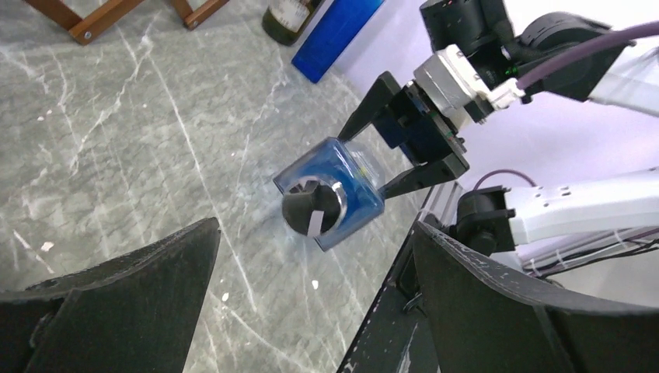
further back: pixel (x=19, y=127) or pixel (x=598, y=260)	pixel (x=598, y=260)
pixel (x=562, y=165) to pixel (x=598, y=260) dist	19.5 cm
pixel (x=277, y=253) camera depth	37.1 cm
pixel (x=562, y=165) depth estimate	64.9 cm
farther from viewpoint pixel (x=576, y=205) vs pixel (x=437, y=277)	pixel (x=576, y=205)
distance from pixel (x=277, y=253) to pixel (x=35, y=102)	26.5 cm
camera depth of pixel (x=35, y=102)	29.8 cm
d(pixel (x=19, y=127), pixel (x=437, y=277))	35.1 cm
